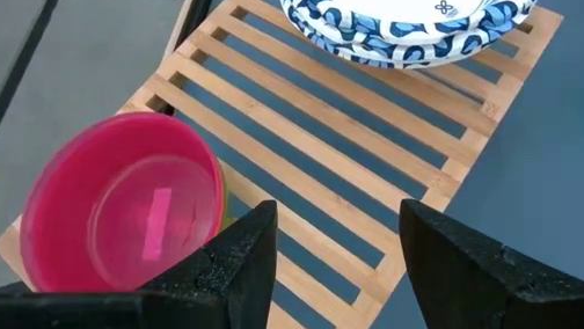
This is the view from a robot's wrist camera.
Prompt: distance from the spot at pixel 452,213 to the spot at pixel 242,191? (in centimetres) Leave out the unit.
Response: 25.8

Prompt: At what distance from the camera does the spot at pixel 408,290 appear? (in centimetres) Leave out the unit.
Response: 39.5

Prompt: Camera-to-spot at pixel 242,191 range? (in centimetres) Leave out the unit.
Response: 28.0

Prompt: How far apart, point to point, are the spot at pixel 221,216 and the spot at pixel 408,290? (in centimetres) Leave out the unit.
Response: 25.8

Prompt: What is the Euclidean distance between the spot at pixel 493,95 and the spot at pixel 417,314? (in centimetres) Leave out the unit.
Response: 23.5

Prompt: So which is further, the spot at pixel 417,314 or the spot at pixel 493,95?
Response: spot at pixel 417,314

